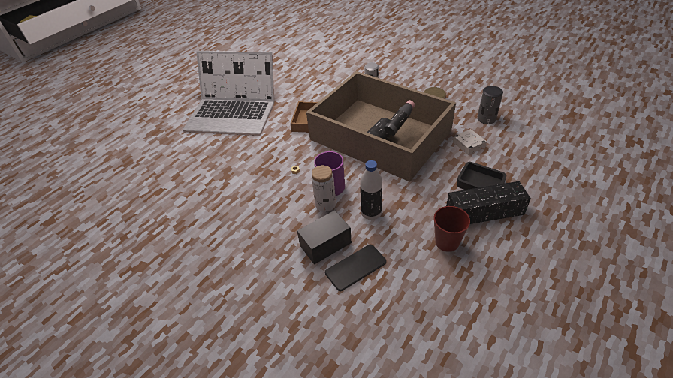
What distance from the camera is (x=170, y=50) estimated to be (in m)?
2.06

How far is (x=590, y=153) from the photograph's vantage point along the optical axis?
4.555 ft

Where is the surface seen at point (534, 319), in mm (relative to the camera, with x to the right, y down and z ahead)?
(465, 306, 1009)

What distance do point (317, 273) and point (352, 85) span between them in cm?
77.4

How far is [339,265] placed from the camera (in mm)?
1136

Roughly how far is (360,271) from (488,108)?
2.491 feet

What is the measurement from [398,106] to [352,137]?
11.51 inches

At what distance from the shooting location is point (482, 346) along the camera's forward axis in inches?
38.28

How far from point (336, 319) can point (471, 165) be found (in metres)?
0.66

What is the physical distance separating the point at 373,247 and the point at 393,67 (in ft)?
3.13

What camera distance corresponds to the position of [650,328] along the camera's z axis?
0.98 meters

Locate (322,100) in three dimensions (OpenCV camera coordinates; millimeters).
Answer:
(-48, -304, 1478)

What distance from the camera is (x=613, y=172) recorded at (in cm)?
132.2

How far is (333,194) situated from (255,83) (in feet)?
2.22

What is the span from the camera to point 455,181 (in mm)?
1339

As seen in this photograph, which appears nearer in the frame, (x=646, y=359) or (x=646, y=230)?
(x=646, y=359)

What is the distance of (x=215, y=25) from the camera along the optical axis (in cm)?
222.5

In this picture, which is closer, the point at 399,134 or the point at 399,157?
the point at 399,157

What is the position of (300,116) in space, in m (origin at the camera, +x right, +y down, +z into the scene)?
(-0.135, -0.273, 1.619)

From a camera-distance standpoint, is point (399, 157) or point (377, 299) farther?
point (399, 157)

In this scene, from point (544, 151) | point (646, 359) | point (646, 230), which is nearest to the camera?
point (646, 359)

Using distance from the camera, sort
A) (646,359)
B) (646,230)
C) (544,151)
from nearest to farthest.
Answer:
(646,359), (646,230), (544,151)

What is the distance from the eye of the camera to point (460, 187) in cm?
131.1
